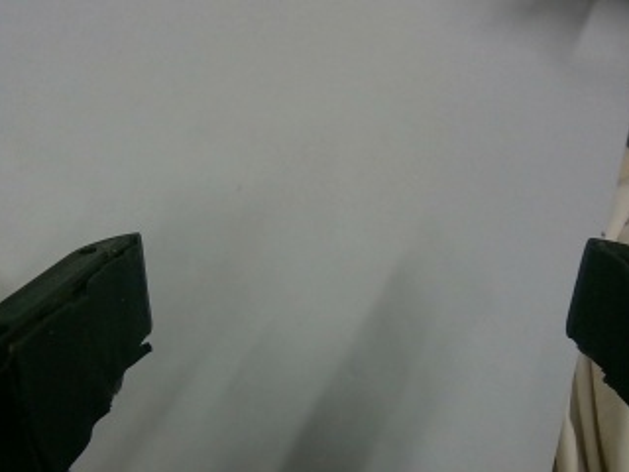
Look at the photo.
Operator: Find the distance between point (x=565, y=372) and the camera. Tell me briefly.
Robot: Close to 6.5 inches.
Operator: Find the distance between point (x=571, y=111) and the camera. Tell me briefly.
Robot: Close to 9.6 inches.
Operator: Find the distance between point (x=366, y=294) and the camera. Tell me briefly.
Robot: Close to 6.4 inches.
